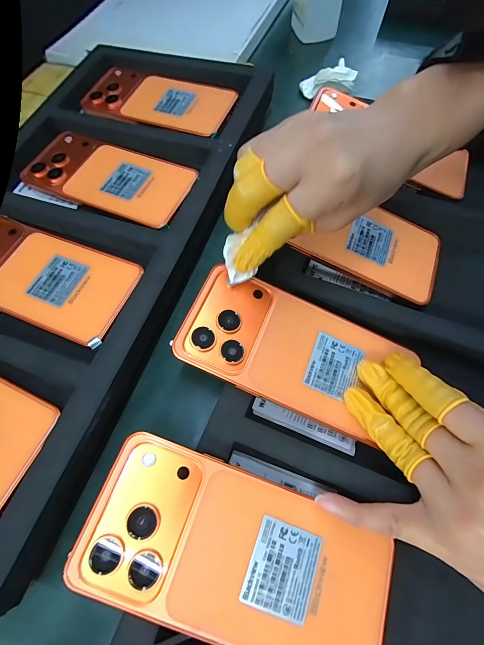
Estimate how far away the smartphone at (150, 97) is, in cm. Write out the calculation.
Edges: (90, 88), (227, 115)
True size parallel to the image plane: about 14.7 cm
Size in pixels = sqrt((227 - 90)^2 + (115 - 88)^2) = 140 px
Focal length: about 310 px
Distance = focal length * true size / size in pixels = 310 * 14.7 / 140 = 32.5 cm
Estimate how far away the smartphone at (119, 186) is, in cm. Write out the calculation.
Edges: (35, 157), (182, 202)
True size parallel to the image plane: about 14.4 cm
Size in pixels = sqrt((182 - 35)^2 + (202 - 157)^2) = 154 px
Distance = focal length * true size / size in pixels = 310 * 14.4 / 154 = 29.0 cm
